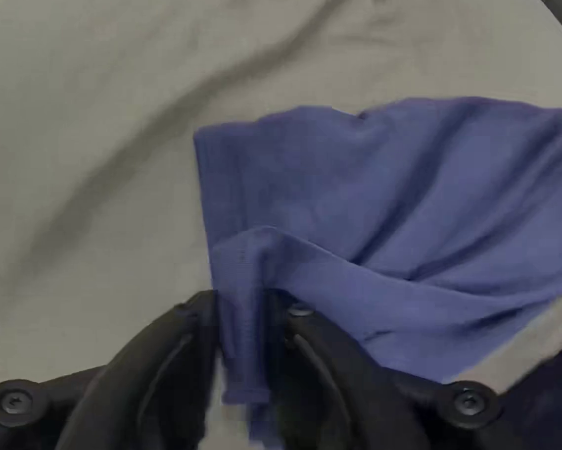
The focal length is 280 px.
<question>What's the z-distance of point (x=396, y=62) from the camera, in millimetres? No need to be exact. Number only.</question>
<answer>178</answer>
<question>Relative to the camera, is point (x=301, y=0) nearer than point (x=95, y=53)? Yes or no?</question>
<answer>no</answer>
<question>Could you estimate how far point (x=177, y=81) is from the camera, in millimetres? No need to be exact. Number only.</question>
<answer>141</answer>
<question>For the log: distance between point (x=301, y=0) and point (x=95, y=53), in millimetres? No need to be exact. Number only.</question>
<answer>170</answer>
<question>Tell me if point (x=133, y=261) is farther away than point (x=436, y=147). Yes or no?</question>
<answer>no</answer>
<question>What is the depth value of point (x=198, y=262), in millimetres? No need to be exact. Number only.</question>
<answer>123</answer>
